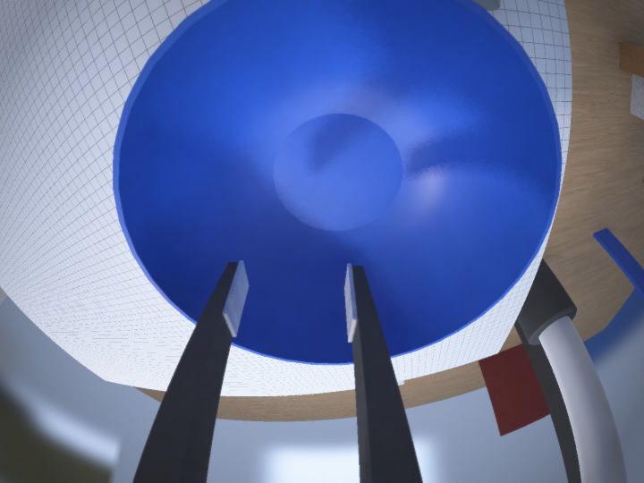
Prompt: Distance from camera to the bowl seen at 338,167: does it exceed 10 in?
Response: Nope.

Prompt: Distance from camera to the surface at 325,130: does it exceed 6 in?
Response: Nope.

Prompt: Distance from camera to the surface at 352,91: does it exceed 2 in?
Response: Yep.

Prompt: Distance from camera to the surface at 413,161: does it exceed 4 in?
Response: Yep.

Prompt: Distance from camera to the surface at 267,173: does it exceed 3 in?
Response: Yep.

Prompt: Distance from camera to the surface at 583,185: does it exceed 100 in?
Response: Nope.

